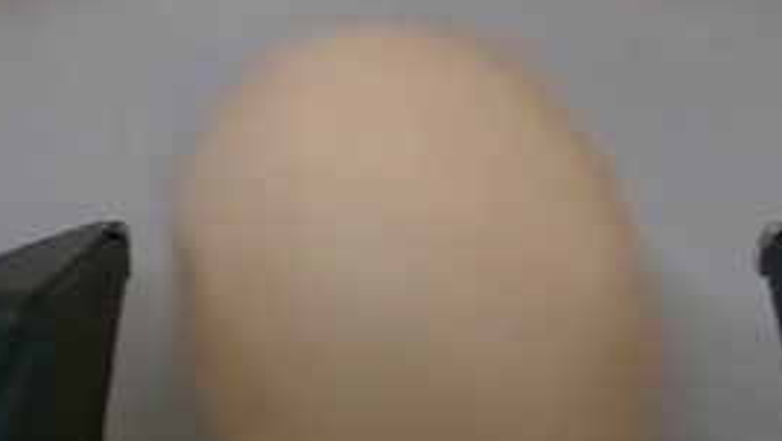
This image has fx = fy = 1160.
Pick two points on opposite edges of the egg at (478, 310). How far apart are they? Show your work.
True size ≈ 3.8 cm
Opposite edges: (195, 368), (647, 277)
Size in pixels = √((647 - 195)² + (368 - 277)²) = 461 px
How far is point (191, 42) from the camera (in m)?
0.129
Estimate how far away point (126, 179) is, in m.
0.120
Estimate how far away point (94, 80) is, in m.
0.125
